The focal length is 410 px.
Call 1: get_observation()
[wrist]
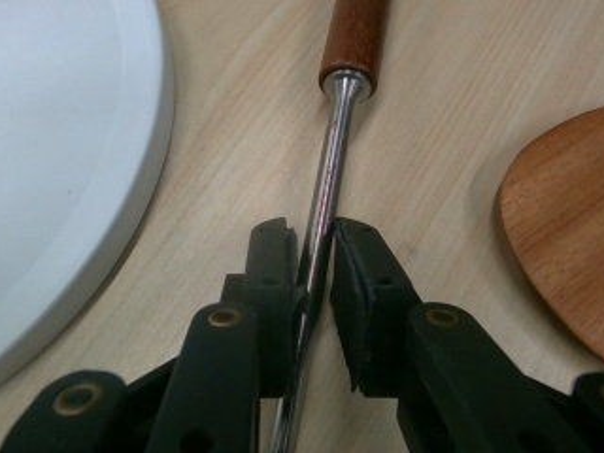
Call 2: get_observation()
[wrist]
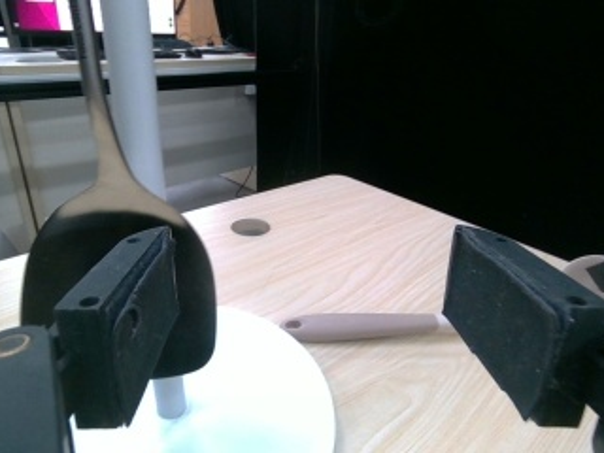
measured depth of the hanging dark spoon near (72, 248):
5.8 inches
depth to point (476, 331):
3.7 inches
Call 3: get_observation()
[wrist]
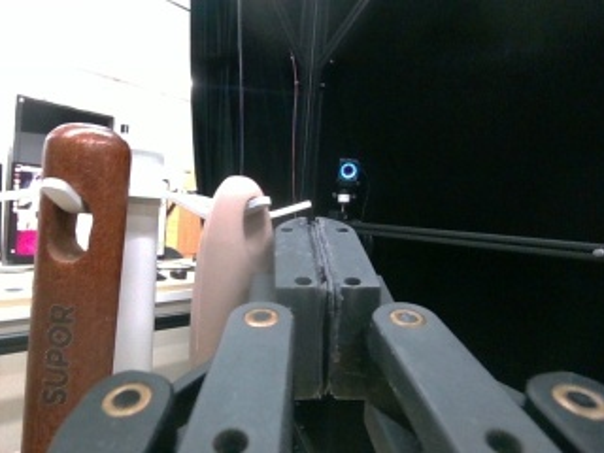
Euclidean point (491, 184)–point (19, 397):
59.8 inches
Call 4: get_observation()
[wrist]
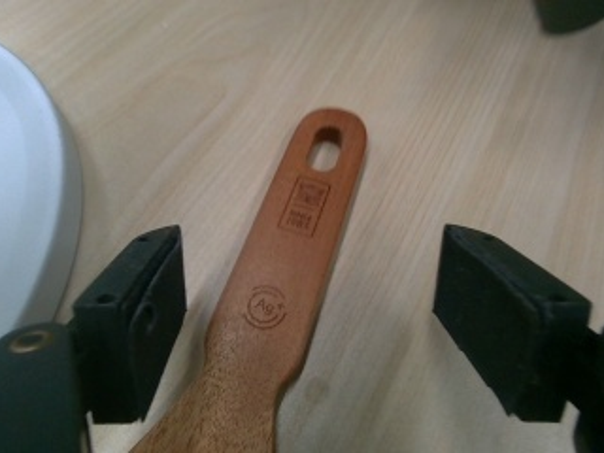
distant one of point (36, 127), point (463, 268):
point (36, 127)
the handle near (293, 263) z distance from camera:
4.6 inches
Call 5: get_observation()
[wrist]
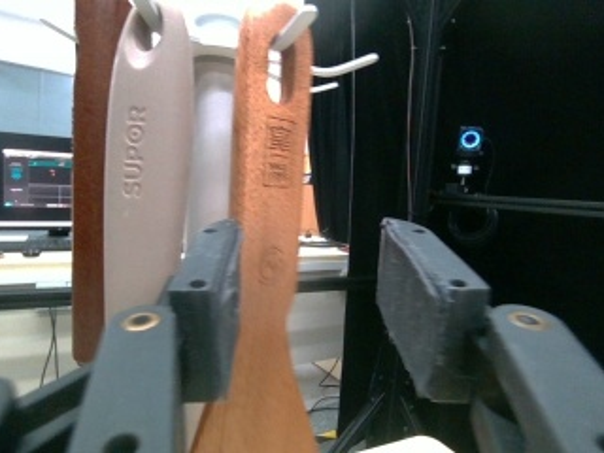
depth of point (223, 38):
5.7 inches
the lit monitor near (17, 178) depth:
54.6 inches
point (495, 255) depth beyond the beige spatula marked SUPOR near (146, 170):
47.9 inches
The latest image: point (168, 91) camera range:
4.1 inches
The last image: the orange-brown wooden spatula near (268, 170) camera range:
4.8 inches
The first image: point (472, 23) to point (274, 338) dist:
5.4 inches
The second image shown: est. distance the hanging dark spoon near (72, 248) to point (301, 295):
10.5 inches
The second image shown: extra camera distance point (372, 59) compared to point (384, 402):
43.7 inches
